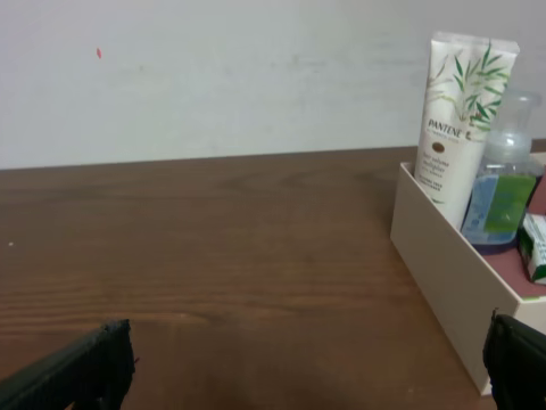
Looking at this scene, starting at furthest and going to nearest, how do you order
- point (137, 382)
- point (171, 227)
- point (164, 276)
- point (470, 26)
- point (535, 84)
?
point (535, 84) > point (470, 26) > point (171, 227) > point (164, 276) > point (137, 382)

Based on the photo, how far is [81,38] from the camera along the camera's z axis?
51.9 cm

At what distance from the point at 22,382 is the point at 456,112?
302mm

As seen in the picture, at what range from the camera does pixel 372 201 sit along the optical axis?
0.477 meters

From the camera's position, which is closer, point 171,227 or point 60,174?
point 171,227

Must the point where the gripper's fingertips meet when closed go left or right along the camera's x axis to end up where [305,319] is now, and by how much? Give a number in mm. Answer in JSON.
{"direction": "right", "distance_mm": 22}

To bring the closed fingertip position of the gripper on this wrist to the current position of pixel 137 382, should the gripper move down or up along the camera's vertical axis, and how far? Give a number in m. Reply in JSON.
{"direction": "down", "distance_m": 0.096}

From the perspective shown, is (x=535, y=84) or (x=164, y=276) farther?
(x=535, y=84)

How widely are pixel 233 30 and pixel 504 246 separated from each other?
17.31 inches

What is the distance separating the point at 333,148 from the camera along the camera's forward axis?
626 millimetres

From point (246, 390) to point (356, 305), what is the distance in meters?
0.119

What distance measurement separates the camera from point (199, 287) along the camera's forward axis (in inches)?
14.13

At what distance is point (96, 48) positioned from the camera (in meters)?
0.527

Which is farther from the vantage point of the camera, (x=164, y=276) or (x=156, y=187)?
(x=156, y=187)

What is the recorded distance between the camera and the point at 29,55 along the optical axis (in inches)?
20.79

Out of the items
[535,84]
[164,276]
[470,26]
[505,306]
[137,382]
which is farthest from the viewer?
[535,84]

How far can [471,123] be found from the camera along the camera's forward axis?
27.3cm

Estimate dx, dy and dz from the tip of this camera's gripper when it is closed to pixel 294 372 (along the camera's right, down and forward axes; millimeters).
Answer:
(9, 91, 179)

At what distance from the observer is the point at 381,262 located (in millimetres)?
373

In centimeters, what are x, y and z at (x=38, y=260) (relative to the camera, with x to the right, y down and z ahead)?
(-24.7, 5.9, 40.8)

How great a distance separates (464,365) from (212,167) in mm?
436

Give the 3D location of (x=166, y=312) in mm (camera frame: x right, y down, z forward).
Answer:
(-93, 95, 334)

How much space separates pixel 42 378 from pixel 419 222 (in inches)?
12.05

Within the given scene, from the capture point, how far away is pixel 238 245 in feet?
1.353

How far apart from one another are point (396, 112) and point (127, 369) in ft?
1.933

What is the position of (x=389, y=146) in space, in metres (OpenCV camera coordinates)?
(0.204, -0.102, 0.629)

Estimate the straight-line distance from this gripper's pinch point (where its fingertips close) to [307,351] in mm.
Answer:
211
